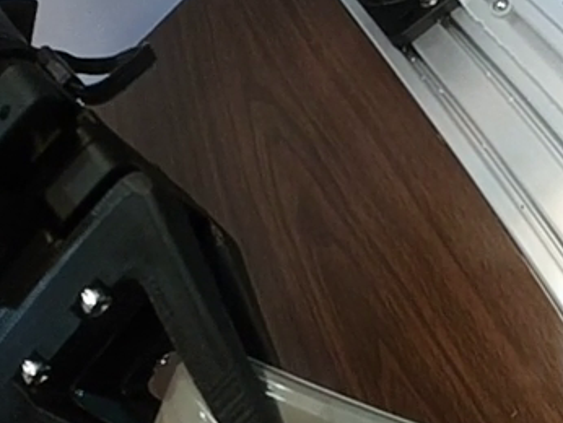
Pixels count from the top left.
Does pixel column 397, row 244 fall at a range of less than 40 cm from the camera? yes
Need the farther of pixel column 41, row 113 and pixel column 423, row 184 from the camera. pixel column 423, row 184
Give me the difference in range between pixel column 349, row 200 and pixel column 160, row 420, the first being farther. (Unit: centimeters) 19.2
